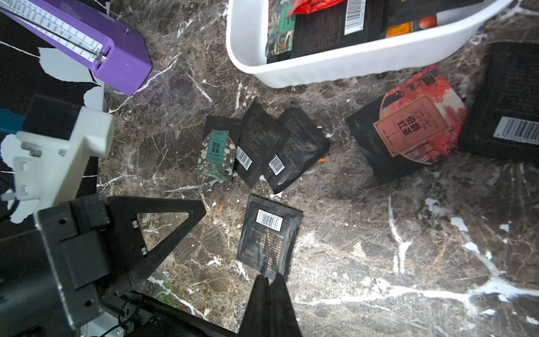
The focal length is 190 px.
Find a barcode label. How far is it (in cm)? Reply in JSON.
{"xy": [266, 219], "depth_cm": 25.2}
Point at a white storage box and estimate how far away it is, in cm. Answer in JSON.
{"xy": [420, 48], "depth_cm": 14.8}
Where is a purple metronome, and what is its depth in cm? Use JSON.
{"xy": [100, 42], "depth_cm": 33.6}
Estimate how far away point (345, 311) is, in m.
0.203
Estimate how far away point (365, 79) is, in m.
0.210
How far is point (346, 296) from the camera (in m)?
0.204
